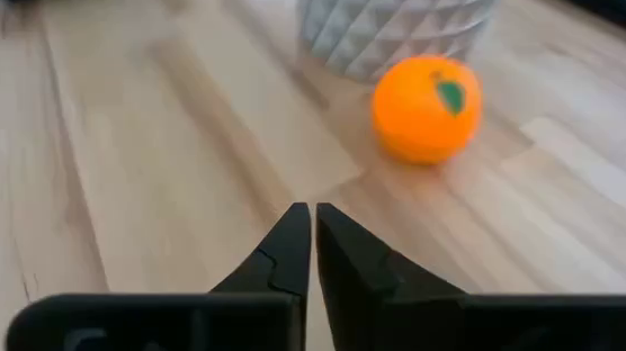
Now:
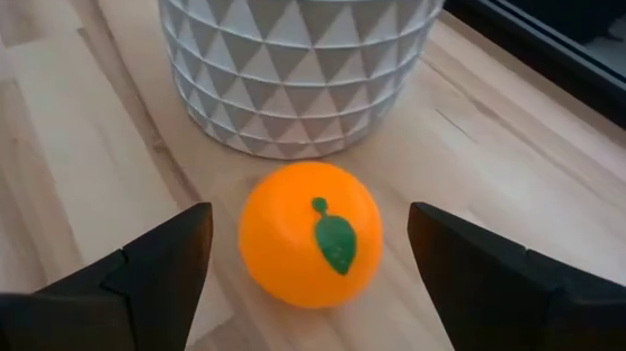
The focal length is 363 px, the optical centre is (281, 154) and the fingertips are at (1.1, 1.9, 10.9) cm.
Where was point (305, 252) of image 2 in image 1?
[428, 103]
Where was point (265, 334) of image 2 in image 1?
[388, 184]
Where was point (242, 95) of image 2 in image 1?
[366, 22]
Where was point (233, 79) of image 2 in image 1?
[361, 8]
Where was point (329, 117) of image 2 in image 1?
[430, 38]
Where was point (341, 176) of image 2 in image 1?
[448, 62]
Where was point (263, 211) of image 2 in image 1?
[393, 88]
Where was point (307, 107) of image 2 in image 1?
[414, 29]
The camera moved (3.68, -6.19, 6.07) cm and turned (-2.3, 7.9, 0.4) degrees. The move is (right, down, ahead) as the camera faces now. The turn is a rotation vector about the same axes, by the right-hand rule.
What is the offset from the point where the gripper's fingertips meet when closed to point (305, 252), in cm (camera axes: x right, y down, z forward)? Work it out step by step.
Same point in image 1: (428, 103)
Lens distortion: small
Without the rotation = (428, 103) rotated by (2.3, -7.9, -0.4) degrees = (373, 90)
Parallax in y = 90 - 252 = -162 px
Pixels from centre = 90 - 154 = -64 px
Depth = (focal length * move down - pixels from centre * move ahead) / parallax = (363 * (-6.19) - (-64) * 6.07) / (-162) = (-2246.97 - (-388.48)) / (-162) = -1858.49 / (-162) = 11.5 cm
Right of the camera = (x - centre x) * depth / focal length = (305 - 281) * 11.5 / 363 = 0.8 cm
Down from the camera = (y - centre y) * depth / focal length = (252 - 154) * 11.5 / 363 = 3.1 cm
From the fingertips = (right, down, depth) - fingertips = (0.8, 3.1, 11.5) - (1.1, 1.9, 10.9) = (-0.3, 1.2, 0.6) cm
Between the fingers? maybe
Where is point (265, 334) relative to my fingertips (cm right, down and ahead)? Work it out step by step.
Same point in image 1: (388, 184)
Lens distortion: small
Without the rotation = (388, 184) rotated by (2.3, -7.9, -0.4) degrees = (335, 168)
Parallax in y = 168 - 334 = -166 px
Pixels from centre = 168 - 154 = 14 px
Depth = (focal length * move down - pixels from centre * move ahead) / parallax = (363 * (-6.19) - 14 * 6.07) / (-166) = (-2246.97 - 84.98) / (-166) = -2331.95 / (-166) = 14.0 cm
Right of the camera = (x - centre x) * depth / focal length = (265 - 281) * 14.0 / 363 = -0.6 cm
Down from the camera = (y - centre y) * depth / focal length = (334 - 154) * 14.0 / 363 = 6.9 cm
From the fingertips = (right, down, depth) - fingertips = (-0.6, 6.9, 14.0) - (1.1, 1.9, 10.9) = (-1.7, 5.0, 3.1) cm
Between the fingers? no
